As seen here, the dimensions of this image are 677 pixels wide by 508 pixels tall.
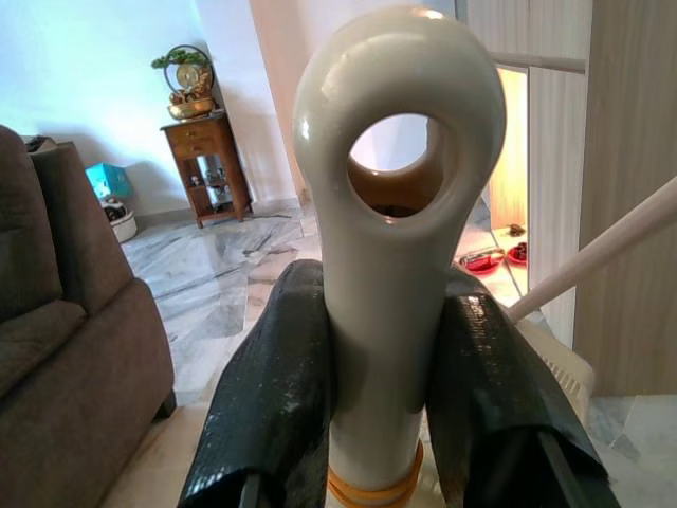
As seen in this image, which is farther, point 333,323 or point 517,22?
point 517,22

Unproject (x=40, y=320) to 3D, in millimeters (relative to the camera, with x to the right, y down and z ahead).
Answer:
(-584, 129, 818)

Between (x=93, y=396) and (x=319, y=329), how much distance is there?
1.007 meters

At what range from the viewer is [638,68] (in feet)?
2.381

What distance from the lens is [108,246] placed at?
0.979 metres

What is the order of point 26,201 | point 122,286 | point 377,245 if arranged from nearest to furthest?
point 377,245
point 26,201
point 122,286

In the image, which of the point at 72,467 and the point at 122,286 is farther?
the point at 122,286

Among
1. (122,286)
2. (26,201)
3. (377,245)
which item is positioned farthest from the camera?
(122,286)

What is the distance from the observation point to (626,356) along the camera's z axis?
3.105 feet

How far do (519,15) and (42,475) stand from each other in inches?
58.16

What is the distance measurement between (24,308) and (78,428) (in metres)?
0.261

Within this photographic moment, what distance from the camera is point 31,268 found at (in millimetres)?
824

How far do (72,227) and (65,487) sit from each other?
0.519 m

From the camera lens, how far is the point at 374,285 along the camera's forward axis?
2.53 inches

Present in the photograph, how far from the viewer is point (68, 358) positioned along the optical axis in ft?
2.763

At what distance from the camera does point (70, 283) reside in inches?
35.19

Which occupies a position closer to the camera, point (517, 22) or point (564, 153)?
point (564, 153)

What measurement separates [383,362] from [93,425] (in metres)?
1.027

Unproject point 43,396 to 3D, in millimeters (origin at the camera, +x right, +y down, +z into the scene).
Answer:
(-565, 270, 799)

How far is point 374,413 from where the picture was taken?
0.081 meters

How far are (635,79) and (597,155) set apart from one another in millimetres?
133

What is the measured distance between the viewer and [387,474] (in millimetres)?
92

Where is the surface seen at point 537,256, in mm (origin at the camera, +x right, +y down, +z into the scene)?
(528, 9, 1158)
